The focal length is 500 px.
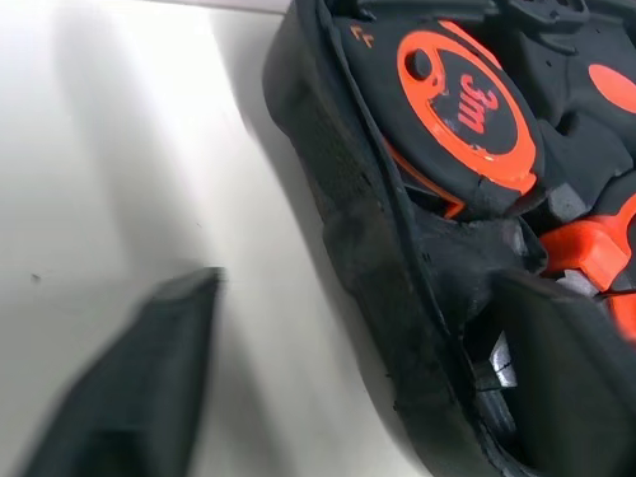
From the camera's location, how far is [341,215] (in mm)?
113

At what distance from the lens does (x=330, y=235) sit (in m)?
0.12

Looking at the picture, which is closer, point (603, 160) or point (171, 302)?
point (171, 302)

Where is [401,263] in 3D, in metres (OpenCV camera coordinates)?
(0.016, 0.005, 0.099)

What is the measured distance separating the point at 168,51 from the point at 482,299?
95mm

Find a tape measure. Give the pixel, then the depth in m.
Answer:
(462,98), 0.128 m

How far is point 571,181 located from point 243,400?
0.370ft

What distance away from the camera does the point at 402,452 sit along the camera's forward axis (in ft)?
0.37

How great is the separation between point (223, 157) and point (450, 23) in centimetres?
7.9

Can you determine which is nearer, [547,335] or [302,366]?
[547,335]

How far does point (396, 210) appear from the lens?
3.96 inches

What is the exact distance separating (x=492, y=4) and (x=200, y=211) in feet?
0.38

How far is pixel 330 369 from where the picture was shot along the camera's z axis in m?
0.11

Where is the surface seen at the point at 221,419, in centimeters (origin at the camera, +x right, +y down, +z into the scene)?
(-1.8, 3.5, 9.5)

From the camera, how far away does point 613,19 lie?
0.713 feet

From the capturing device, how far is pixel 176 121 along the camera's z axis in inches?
4.65

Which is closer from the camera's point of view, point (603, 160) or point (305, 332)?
point (305, 332)

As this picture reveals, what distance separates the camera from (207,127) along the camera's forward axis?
123mm
